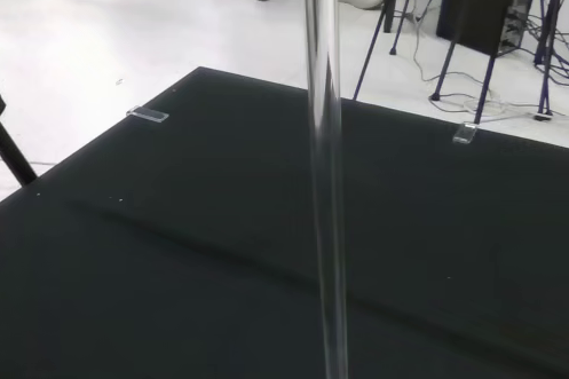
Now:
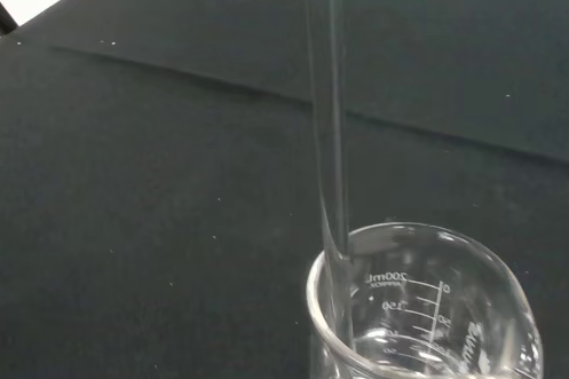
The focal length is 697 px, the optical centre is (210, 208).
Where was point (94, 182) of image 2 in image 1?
[104, 336]
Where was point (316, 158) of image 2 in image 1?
[293, 325]
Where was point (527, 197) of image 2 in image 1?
[463, 373]
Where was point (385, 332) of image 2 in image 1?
out of view
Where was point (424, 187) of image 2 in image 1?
[380, 358]
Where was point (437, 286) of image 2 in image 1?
out of view
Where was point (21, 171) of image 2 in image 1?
[41, 321]
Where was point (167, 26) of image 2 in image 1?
[167, 188]
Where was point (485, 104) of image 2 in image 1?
[432, 284]
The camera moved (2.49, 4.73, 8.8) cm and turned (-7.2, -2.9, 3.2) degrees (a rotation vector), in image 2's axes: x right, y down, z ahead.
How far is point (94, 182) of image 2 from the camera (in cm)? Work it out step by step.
Match in image 1: (104, 336)
Lens distortion: small
Without the rotation = (104, 336) rotated by (7.2, 2.9, -3.2) degrees = (146, 251)
Parallax in y = 251 - 182 = 69 px
Pixels from centre = 251 - 208 = 43 px
Depth = (focal length * move down - pixels from centre * move ahead) / parallax = (697 * 4.73 - 43 * 8.8) / 69 = (3296.81 - 378.4) / 69 = 2918.41 / 69 = 42.3 cm
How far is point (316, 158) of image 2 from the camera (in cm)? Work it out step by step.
Match in image 1: (293, 325)
Lens distortion: small
Without the rotation = (293, 325) rotated by (7.2, 2.9, -3.2) degrees = (332, 231)
Parallax in y = 231 - 158 = 73 px
Pixels from centre = 231 - 208 = 23 px
Depth = (focal length * move down - pixels from centre * move ahead) / parallax = (697 * 4.73 - 23 * 8.8) / 73 = (3296.81 - 202.4) / 73 = 3094.41 / 73 = 42.4 cm
